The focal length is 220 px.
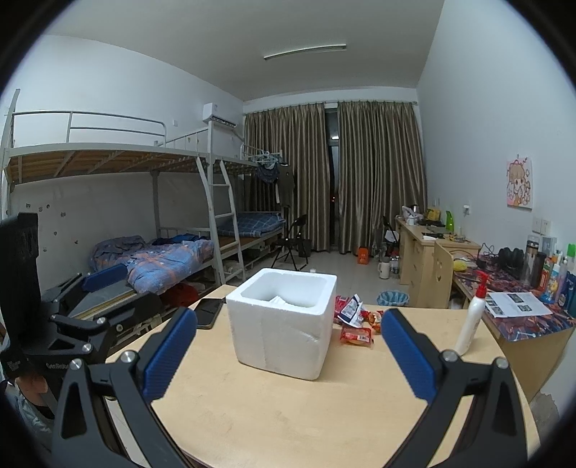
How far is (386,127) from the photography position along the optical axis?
303.6 centimetres

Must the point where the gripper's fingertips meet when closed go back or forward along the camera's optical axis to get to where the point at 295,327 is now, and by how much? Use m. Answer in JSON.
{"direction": "forward", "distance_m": 0.207}

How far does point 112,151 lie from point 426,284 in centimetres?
250.8

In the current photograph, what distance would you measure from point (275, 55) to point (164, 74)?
5.108 feet

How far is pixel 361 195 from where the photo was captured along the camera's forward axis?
3.405 metres

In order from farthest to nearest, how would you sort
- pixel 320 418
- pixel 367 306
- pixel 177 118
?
pixel 177 118 → pixel 367 306 → pixel 320 418

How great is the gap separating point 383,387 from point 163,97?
3.425m

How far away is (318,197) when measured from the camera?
3730 millimetres

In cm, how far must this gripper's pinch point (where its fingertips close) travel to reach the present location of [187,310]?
6.0

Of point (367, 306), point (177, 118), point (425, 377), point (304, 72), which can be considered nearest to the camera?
point (425, 377)

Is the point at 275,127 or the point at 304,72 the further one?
the point at 275,127

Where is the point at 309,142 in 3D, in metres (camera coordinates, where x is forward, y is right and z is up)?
(3.553, 0.355, 1.796)

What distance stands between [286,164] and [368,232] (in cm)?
180.5

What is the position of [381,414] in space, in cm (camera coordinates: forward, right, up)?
(26.0, 15.2, -27.9)

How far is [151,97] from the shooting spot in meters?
1.928

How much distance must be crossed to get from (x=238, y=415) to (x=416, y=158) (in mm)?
3839

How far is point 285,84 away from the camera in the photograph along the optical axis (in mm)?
3148

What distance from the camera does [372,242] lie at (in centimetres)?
347.6

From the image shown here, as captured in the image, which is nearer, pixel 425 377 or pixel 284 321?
pixel 425 377

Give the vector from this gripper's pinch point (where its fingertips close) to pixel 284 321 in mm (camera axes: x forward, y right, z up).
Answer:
(211, -7, -86)

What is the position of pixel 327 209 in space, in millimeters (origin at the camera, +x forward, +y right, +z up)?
(3725, 670, 618)

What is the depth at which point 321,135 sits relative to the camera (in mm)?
3454

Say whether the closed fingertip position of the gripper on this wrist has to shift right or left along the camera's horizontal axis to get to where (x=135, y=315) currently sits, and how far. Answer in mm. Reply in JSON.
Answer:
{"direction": "left", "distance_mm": 101}

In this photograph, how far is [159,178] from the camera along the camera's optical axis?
236.8cm

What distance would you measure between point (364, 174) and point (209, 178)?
2.470m

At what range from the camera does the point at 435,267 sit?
3.383 feet

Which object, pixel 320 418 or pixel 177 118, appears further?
pixel 177 118
